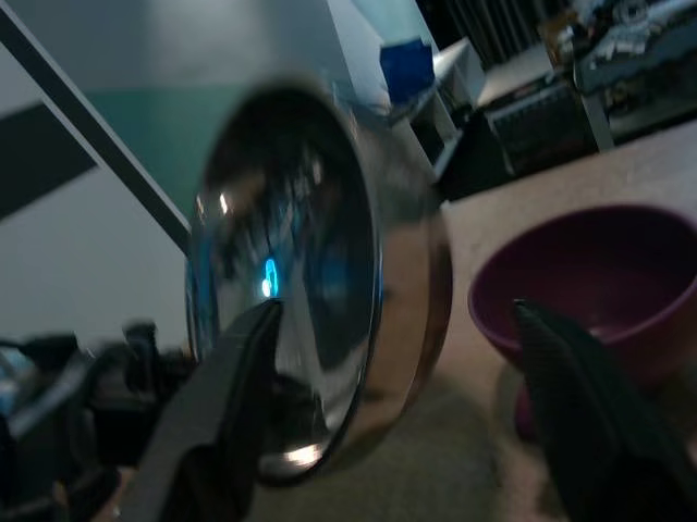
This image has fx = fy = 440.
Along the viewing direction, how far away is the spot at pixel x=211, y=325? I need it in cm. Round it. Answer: approximately 29 cm
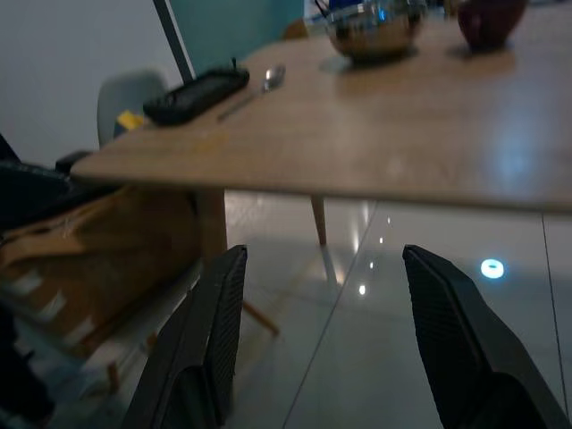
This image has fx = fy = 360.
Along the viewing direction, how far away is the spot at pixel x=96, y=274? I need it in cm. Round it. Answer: approximately 56 cm
